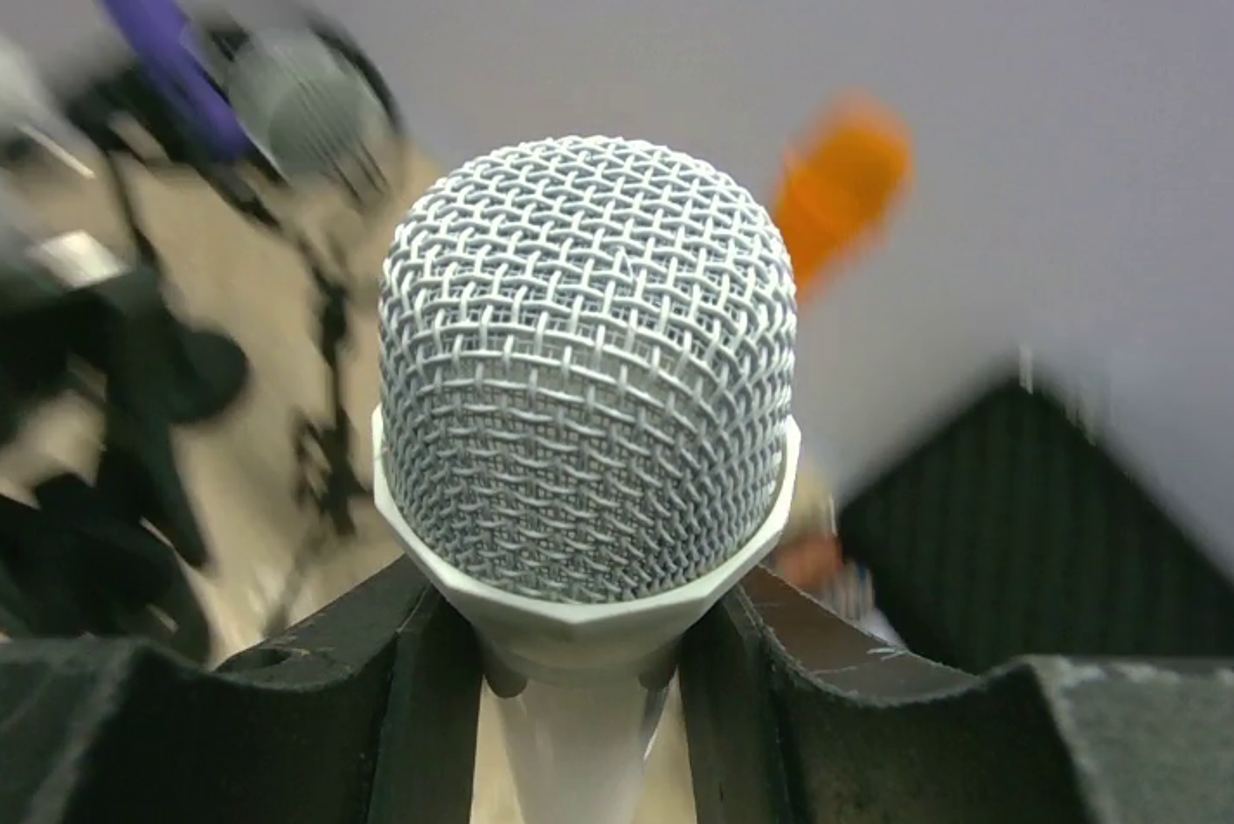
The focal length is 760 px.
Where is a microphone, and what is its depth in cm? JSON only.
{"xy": [588, 434], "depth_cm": 6.5}
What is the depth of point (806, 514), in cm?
72.2
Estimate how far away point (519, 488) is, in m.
0.069
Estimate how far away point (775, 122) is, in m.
0.628
